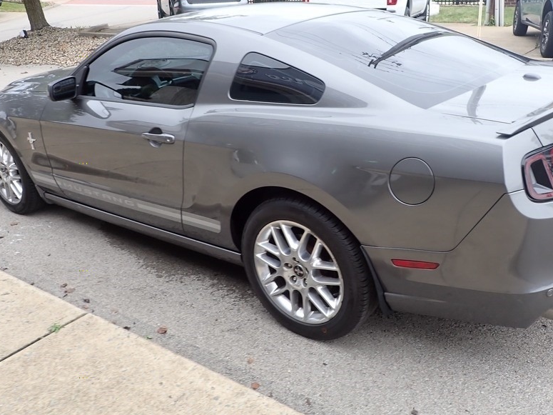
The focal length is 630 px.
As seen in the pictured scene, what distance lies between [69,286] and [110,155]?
2.76 ft

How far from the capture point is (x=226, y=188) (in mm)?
3228

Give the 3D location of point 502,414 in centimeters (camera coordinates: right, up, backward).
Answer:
(93, -85, -257)

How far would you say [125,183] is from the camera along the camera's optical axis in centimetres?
383

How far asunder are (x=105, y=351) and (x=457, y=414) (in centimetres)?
166

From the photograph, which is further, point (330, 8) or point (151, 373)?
point (330, 8)

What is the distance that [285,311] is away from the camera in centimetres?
322

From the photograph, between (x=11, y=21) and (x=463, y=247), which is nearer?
(x=463, y=247)

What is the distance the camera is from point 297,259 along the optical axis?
3024mm

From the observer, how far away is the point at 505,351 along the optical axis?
299 cm

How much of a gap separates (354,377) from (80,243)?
2.43 metres

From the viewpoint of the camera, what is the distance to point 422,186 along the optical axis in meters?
2.54

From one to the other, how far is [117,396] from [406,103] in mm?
1815

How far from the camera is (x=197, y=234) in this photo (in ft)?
11.7

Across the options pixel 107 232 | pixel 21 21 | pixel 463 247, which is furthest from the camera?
pixel 21 21

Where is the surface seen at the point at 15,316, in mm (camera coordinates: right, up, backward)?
(-1408, -587, -3468)

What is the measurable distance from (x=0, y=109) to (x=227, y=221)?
2480 mm

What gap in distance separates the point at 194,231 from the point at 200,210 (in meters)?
0.18

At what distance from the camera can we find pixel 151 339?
330 centimetres

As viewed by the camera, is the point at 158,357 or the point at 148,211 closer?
the point at 158,357

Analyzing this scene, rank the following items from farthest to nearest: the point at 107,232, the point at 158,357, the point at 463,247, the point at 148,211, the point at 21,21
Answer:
1. the point at 21,21
2. the point at 107,232
3. the point at 148,211
4. the point at 158,357
5. the point at 463,247

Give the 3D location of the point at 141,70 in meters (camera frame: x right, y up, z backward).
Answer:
(-0.83, 0.84, -3.86)

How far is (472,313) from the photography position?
2.66 metres
